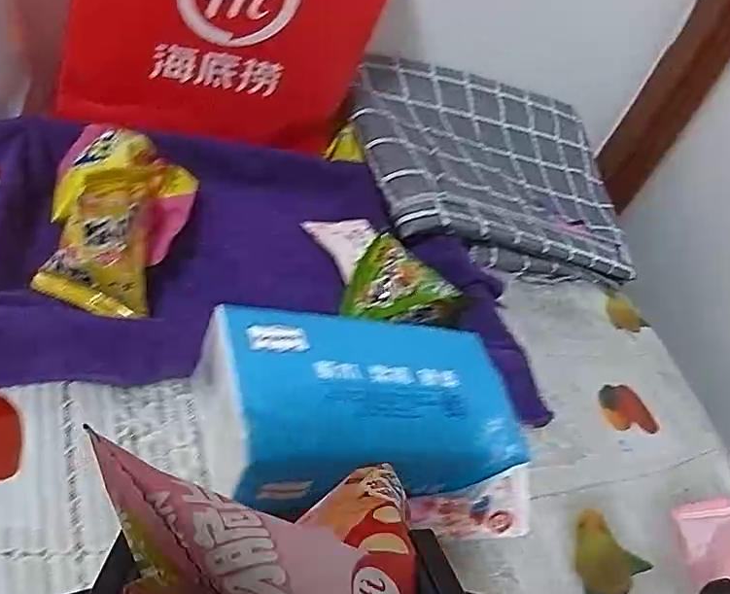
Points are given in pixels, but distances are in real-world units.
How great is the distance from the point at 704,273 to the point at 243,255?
0.608 meters

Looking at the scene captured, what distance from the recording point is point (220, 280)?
372 mm

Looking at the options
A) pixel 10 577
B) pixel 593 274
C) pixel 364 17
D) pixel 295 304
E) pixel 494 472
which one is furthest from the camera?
pixel 593 274

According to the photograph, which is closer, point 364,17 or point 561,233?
point 364,17

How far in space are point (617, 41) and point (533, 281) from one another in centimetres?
36.3

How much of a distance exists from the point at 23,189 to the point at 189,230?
0.382ft

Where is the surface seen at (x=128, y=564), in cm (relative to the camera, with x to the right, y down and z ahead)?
(-4.0, 4.5, 8.8)

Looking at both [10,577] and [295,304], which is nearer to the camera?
[10,577]

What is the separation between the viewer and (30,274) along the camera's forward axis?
304mm

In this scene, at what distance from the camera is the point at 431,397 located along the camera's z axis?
286 mm

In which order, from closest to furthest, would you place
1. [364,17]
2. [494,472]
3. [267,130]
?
[494,472] < [364,17] < [267,130]

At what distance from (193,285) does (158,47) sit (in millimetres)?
182

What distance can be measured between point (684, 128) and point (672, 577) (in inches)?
23.76

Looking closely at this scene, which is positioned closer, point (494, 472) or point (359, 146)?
point (494, 472)

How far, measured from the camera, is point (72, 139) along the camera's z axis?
1.264 feet

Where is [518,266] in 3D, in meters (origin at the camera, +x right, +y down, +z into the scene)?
(0.144, -0.031, 0.548)

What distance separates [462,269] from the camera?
1.469 feet

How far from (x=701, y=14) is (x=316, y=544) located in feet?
2.719

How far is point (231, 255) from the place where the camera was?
1.306 ft

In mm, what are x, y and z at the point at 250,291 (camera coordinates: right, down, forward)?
(-73, -4, 377)

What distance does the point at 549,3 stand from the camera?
0.597m

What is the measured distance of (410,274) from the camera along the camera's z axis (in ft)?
1.269

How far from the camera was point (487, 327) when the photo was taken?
41.7 cm
